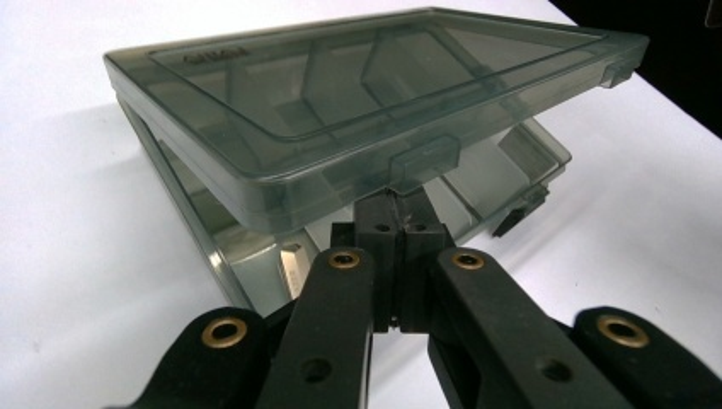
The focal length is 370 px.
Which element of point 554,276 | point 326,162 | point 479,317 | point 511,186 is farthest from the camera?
point 554,276

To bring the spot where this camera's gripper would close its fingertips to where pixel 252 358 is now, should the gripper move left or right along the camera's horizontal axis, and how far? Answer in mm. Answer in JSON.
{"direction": "left", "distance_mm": 26}

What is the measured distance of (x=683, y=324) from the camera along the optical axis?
227 millimetres

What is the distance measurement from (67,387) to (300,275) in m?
0.089

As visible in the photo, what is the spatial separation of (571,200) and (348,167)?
23.1 centimetres

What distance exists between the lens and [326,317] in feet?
0.197

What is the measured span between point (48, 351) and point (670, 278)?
0.338m

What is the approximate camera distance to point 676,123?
1.257ft

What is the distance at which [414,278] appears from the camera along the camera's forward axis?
0.084m

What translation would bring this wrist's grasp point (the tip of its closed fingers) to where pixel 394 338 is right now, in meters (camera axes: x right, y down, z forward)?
(0.005, 0.059, 0.056)

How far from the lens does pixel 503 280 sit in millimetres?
69

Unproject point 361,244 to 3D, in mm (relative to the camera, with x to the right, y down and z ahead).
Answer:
(0, 9, 85)

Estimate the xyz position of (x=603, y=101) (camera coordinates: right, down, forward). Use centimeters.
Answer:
(23.7, -10.1, 35.8)

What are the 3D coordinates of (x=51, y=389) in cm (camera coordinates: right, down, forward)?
(-10.3, 6.2, 12.3)

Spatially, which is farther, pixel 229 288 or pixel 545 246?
pixel 545 246

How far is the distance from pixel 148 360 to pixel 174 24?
20.3cm

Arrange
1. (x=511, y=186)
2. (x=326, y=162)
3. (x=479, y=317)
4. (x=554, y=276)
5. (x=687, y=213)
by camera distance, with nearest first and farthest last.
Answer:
(x=479, y=317), (x=326, y=162), (x=511, y=186), (x=554, y=276), (x=687, y=213)

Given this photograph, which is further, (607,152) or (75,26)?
(607,152)

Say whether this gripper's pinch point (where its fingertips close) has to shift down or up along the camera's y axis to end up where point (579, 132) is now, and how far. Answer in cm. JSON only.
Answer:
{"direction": "up", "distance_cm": 6.4}

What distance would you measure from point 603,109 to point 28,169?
0.426 meters

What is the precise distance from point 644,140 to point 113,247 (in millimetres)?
418

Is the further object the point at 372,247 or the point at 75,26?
the point at 75,26

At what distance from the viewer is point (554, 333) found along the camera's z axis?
5.6cm

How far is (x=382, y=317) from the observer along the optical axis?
8.7 centimetres

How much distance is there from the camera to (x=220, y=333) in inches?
2.44

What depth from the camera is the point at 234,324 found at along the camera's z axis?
2.44 inches

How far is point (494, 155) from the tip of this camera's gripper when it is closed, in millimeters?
106
